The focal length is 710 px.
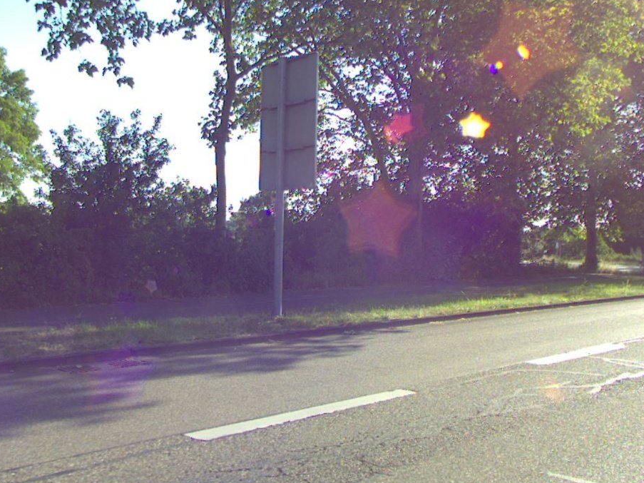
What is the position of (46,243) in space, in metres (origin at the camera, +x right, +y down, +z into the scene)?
(-5.89, 0.04, 14.43)

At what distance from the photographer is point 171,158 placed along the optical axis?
20228mm

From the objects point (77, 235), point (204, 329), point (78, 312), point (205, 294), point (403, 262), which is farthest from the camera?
point (403, 262)

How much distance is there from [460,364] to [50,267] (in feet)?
29.5

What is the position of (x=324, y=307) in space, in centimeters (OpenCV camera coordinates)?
(0, 135, 1525)

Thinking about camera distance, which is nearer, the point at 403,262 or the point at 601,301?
the point at 601,301

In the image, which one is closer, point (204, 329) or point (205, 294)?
point (204, 329)

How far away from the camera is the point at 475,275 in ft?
104

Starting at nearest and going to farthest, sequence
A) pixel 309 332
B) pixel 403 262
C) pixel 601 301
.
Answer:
1. pixel 309 332
2. pixel 601 301
3. pixel 403 262

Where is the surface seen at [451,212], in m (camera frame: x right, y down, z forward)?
(5.65, -1.27, 33.16)

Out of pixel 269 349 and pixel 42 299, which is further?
pixel 42 299

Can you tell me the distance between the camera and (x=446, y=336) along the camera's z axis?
39.7 ft

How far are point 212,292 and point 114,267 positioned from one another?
8.83ft

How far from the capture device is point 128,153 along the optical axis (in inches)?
794

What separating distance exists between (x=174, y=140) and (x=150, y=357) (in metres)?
13.2

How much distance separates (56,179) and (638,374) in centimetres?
1509

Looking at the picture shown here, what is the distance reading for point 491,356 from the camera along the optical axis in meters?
10.1

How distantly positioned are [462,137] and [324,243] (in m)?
8.62

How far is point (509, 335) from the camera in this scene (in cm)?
1244

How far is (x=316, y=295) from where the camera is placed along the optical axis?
18.9 meters

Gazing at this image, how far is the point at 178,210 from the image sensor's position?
20.3 metres

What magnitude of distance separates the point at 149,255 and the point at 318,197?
41.5ft

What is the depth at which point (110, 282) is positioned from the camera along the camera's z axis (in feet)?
53.1
